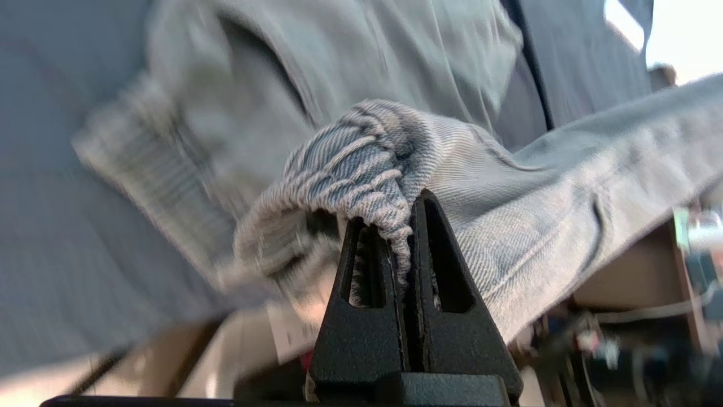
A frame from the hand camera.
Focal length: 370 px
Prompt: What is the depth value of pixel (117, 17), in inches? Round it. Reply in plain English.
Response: From the lens, pixel (117, 17) is about 8 inches away.

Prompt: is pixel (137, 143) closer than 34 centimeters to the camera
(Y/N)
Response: Y

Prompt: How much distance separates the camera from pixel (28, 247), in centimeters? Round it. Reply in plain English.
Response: From the lens, pixel (28, 247) is about 19 centimeters away.

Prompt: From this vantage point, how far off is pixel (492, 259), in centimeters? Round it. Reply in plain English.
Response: The distance from the camera to pixel (492, 259) is 14 centimeters.

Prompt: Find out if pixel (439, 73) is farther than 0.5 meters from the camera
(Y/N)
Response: N

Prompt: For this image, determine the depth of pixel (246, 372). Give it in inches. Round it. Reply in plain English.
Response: Looking through the camera, pixel (246, 372) is about 20 inches away.

